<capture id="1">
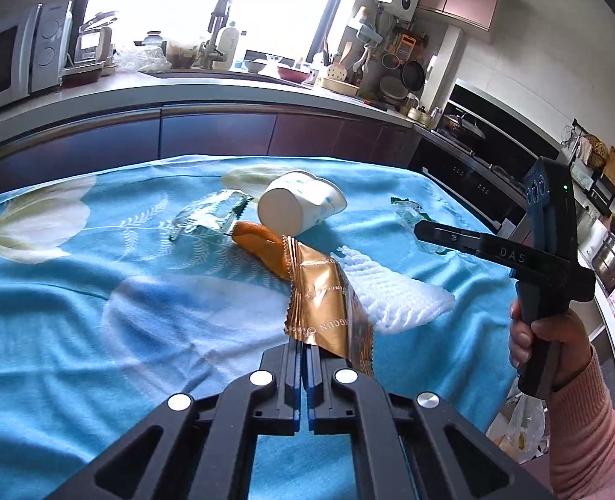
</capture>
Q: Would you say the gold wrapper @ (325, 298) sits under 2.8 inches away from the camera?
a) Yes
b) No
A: b
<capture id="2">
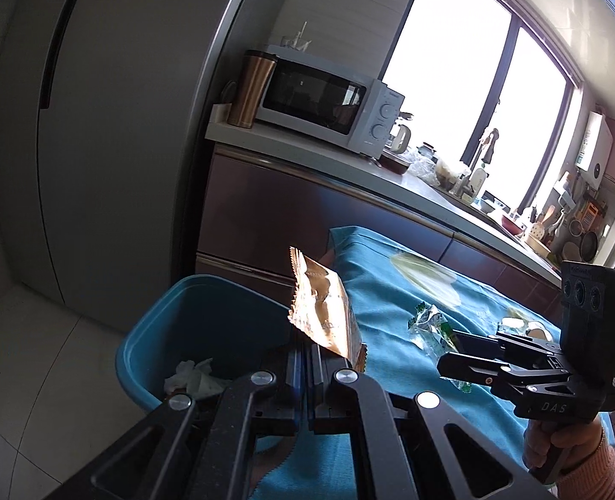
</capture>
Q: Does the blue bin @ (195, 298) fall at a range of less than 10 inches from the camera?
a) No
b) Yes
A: a
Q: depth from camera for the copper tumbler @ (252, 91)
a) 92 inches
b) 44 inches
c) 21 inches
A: c
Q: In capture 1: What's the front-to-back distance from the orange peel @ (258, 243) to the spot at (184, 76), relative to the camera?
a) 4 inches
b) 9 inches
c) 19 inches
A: c
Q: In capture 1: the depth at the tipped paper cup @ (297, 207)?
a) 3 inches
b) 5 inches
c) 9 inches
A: c
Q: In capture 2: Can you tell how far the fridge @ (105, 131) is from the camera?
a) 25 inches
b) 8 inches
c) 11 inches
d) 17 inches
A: d
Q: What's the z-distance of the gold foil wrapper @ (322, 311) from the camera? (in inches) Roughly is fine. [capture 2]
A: 5 inches
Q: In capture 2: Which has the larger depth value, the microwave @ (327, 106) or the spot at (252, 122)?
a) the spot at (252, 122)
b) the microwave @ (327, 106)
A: b
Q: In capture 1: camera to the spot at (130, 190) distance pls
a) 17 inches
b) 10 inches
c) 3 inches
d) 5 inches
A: b
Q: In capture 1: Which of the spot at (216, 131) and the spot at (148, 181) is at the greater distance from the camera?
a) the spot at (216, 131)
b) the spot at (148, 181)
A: a
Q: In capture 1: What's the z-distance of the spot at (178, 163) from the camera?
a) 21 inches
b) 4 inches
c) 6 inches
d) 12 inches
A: d
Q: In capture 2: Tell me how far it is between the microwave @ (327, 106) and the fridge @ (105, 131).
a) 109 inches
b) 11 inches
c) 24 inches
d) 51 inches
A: c
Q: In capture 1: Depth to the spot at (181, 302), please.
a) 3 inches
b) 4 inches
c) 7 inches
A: c
